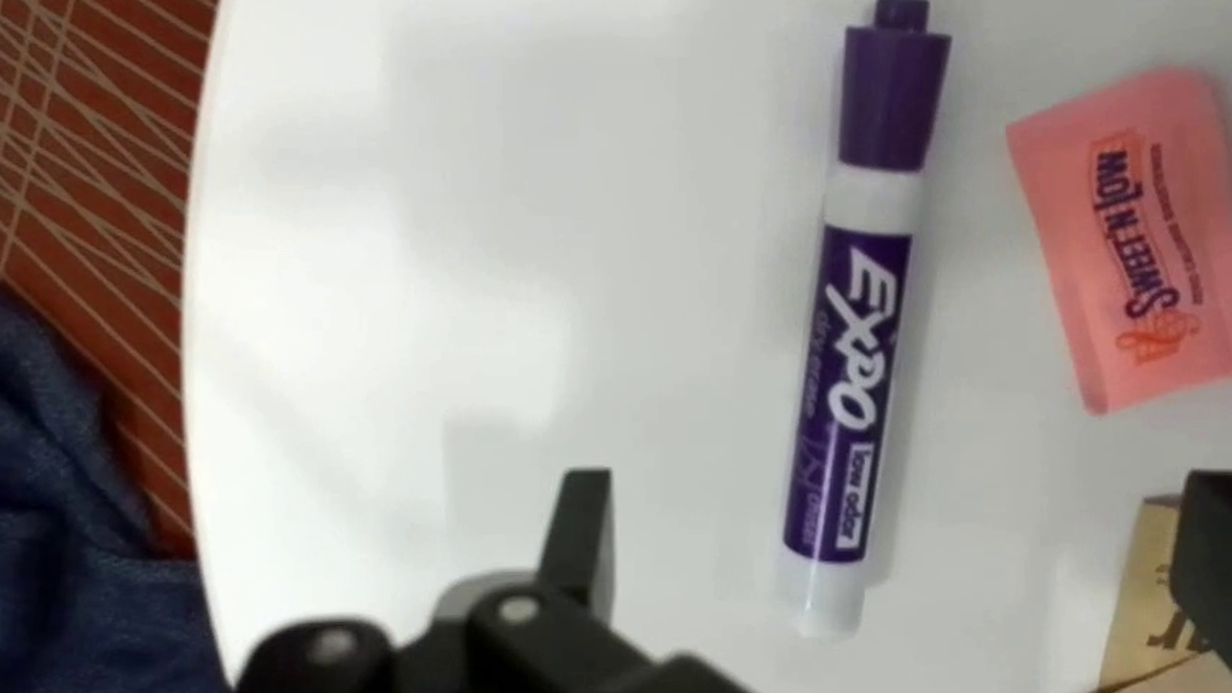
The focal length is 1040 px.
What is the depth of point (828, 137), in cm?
19.2
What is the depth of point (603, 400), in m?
0.208
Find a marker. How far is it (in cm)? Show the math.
Pixel: (892, 50)
Edge pixels: (813, 309), (900, 321)
Apparent span = √((900 − 813)² + (321 − 309)²) = 88 px
Physical span ≈ 1.6 cm
Depth = focal length × physical span ÷ apparent span = 1040 × 1.6 ÷ 88 = 18.9 cm
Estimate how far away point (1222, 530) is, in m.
0.145
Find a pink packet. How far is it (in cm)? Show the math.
Pixel: (1120, 157)
Edge pixels: (1102, 90), (1189, 385)
Apparent span = √((1189 − 1102)² + (385 − 90)²) = 308 px
Physical span ≈ 6.1 cm
Depth = focal length × physical span ÷ apparent span = 1040 × 6.1 ÷ 308 = 20.6 cm
